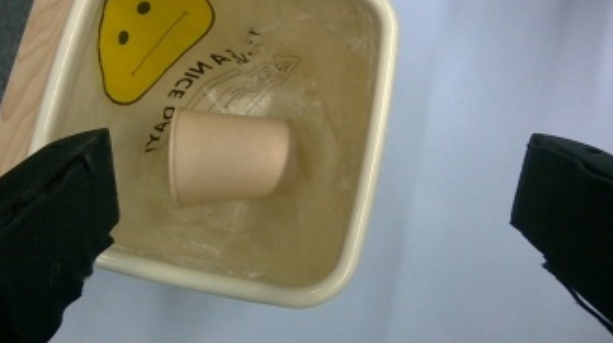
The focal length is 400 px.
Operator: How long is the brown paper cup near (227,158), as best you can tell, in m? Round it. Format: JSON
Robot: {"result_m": 0.08}
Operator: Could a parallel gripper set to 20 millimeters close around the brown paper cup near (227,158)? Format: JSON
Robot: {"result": false}
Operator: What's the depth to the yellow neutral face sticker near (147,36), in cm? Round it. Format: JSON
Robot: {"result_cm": 24}
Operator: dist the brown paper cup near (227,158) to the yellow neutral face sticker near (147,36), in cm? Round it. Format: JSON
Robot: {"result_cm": 9}
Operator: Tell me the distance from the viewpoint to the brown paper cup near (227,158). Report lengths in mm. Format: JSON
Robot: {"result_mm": 258}
